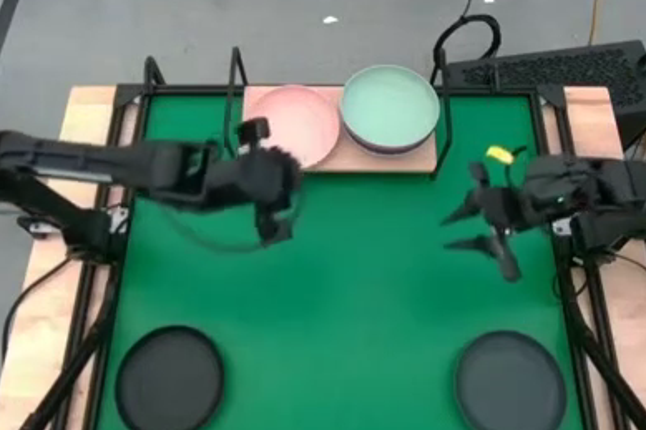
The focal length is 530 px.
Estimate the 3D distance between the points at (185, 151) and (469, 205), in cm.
41.1
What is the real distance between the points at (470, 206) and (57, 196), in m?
0.629
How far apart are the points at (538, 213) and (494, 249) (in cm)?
8.0
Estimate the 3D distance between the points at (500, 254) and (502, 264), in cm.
1.4
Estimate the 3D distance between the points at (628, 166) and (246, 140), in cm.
52.3
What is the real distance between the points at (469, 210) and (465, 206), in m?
0.008
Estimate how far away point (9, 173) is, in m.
0.640
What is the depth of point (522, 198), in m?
0.744
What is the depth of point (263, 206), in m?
0.766
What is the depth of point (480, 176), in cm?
77.8
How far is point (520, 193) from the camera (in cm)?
74.5
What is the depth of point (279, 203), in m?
0.763
